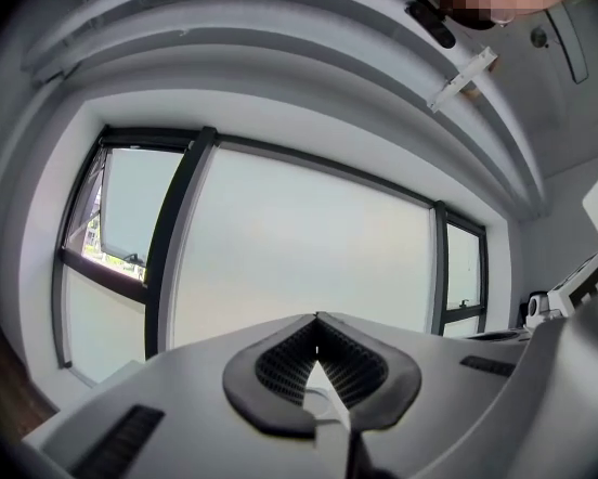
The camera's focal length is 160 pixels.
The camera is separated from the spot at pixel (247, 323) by 72 cm.
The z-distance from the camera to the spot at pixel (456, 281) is 98 cm.
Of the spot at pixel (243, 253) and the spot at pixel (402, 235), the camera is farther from the spot at pixel (402, 235).
